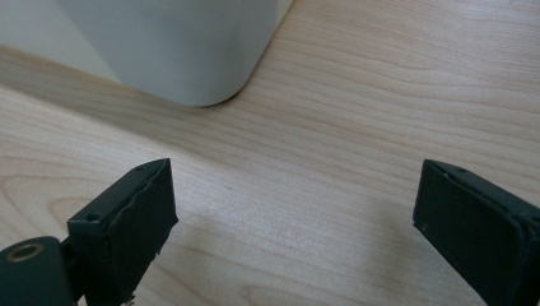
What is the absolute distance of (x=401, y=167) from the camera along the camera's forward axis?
0.118 meters

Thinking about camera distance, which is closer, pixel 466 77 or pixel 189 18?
pixel 189 18

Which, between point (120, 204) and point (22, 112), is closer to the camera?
point (120, 204)

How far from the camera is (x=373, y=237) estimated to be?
10.6 cm

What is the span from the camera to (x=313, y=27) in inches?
6.32

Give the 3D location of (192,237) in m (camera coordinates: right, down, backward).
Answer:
(-0.030, 0.033, -0.108)

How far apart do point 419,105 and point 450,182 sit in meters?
0.072

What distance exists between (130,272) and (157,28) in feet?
0.236

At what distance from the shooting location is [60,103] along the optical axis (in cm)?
14.1

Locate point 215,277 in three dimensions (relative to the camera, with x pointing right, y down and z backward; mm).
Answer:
(-20, 46, -101)

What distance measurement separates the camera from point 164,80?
11.6 cm

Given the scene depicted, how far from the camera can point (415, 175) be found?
0.383 ft

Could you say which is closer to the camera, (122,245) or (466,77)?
(122,245)

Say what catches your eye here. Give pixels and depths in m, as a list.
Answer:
- white compartment tray (185, 51): 0.098 m

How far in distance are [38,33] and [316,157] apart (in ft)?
0.440

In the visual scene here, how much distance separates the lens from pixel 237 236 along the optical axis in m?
0.108

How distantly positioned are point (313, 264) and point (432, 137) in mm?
79

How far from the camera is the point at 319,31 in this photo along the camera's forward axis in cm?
15.9
